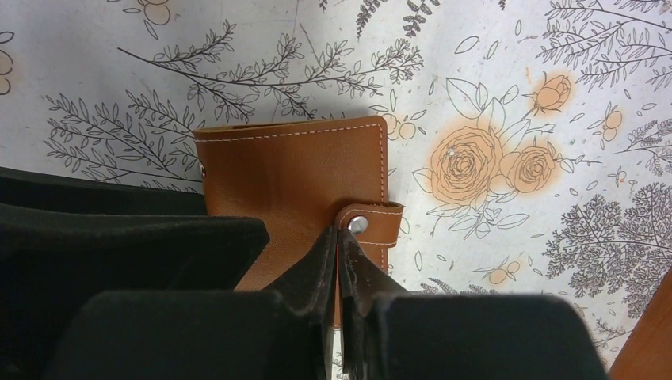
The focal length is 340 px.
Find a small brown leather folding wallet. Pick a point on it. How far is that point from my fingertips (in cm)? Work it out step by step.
Where the fingertips would meet: at (337, 236), depth ≈ 14.9 cm
Small brown leather folding wallet: at (295, 174), depth ≈ 14.2 cm
Forward = object depth - fingertip depth = 14.2 - 14.9 = -0.7 cm
Right of the fingertips ≈ -1.8 cm
Down from the fingertips ≈ -2.6 cm
Straight-line distance = √(forward² + right² + down²) = √((-0.7)² + (-1.8)² + (-2.6)²) = 3.2 cm
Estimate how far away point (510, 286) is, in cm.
21.1
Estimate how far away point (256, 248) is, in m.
0.130
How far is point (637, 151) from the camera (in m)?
0.195
